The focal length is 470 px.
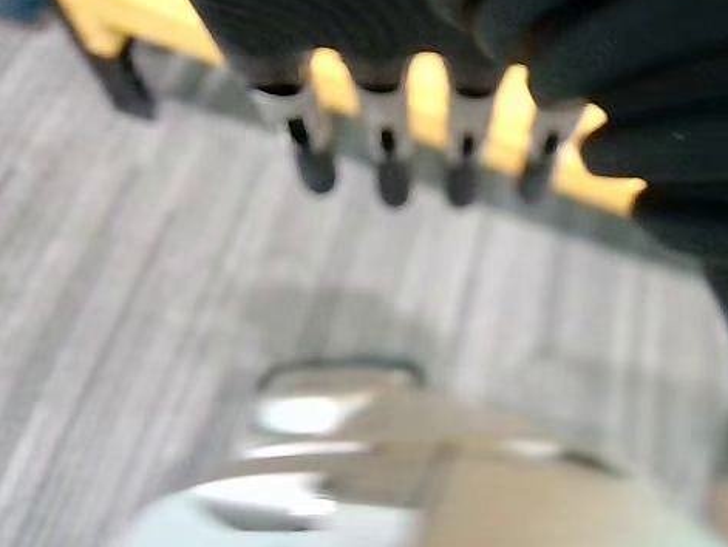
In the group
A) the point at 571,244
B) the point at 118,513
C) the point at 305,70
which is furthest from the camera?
the point at 571,244

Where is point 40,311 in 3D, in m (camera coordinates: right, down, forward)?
(-0.338, 0.041, 0.530)

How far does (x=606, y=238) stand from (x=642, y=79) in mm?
639

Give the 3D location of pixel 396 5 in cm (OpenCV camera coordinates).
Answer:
(0.6, -4.2, 7.6)

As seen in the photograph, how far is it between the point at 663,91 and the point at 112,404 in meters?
0.559

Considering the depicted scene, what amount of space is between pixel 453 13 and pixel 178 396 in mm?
521

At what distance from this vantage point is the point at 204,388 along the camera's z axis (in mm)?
518

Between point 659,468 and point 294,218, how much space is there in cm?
54.7

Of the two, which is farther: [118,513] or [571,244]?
[571,244]

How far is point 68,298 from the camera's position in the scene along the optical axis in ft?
1.757

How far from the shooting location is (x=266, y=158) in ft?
1.997

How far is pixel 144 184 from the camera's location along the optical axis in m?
0.582

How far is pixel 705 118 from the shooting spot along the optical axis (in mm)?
65

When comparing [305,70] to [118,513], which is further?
[118,513]

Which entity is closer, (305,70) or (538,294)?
(305,70)

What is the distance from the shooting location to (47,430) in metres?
0.496

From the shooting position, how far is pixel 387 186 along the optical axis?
163 mm

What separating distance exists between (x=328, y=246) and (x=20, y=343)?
335 mm

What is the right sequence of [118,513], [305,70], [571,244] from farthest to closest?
[571,244] > [118,513] > [305,70]

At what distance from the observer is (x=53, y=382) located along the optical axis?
51.0 cm

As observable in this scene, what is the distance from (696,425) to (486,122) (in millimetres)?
633

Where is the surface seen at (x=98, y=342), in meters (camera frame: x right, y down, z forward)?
(-0.279, 0.073, 0.525)

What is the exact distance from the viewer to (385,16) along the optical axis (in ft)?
0.255
